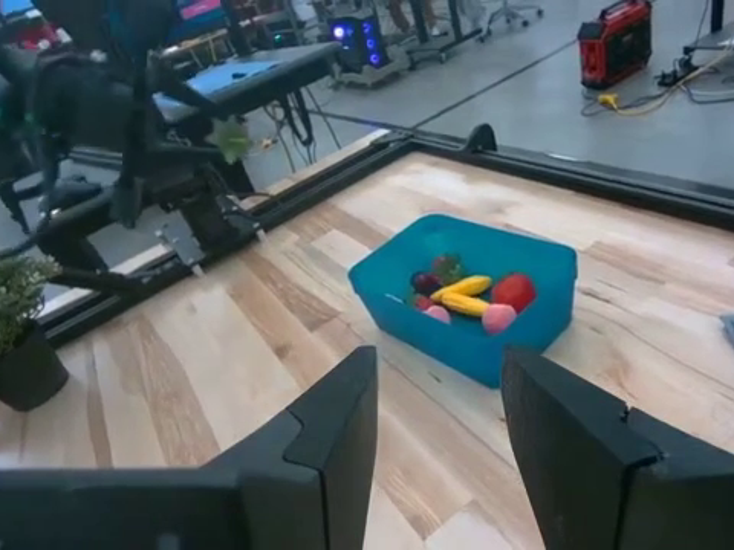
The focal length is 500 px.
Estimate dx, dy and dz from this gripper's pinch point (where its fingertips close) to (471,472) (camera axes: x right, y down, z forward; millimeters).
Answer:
(58, 121, 237)

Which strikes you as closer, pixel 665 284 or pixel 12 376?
pixel 665 284

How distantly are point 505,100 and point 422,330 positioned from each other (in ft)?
11.71

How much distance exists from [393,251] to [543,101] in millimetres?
3283

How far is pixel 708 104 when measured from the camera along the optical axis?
8.516ft

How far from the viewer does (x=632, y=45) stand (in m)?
3.14

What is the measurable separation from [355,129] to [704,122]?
2362 mm

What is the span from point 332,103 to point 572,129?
2.68 metres

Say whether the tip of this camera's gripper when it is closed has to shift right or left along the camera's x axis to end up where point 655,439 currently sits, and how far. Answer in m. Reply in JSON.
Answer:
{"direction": "right", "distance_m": 0.021}

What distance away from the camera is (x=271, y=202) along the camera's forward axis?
83.9 cm

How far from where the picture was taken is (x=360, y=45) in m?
4.93

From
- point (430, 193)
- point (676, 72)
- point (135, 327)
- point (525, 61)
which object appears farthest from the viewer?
point (525, 61)

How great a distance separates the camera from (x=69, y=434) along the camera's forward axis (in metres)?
0.53

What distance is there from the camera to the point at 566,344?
0.41 m

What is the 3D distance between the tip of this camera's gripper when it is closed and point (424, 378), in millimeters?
334

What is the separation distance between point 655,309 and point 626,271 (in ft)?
0.20

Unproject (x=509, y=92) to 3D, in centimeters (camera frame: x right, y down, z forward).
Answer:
(109.1, -138.9, 370.8)

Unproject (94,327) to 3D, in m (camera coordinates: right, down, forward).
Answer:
(-0.379, 0.074, 0.707)

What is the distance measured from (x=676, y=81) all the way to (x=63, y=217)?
3350mm

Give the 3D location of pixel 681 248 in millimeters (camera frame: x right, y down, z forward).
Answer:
(304, -26, 461)

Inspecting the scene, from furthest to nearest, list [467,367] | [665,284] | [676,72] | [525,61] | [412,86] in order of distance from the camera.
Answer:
[412,86] > [525,61] > [676,72] > [665,284] > [467,367]

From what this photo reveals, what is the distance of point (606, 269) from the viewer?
0.47 metres

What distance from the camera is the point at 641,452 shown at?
5.9cm

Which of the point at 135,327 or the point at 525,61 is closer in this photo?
the point at 135,327

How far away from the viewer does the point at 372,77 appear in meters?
4.92

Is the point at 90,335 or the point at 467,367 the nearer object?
the point at 467,367

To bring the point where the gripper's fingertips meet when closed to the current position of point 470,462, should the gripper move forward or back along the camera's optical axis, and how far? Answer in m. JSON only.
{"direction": "forward", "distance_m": 0.243}
